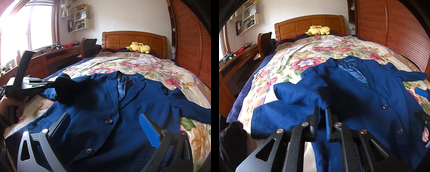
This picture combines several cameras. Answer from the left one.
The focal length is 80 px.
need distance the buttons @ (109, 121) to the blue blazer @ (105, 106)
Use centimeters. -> About 6.6 cm.
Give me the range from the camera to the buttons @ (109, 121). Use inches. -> About 8.2 in.
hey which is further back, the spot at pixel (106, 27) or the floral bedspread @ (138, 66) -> The spot at pixel (106, 27).
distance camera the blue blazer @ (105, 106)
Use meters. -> About 0.265 m.
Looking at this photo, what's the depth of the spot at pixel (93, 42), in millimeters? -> About 1288 mm.
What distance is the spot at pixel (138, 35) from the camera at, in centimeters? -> About 128.9 cm.
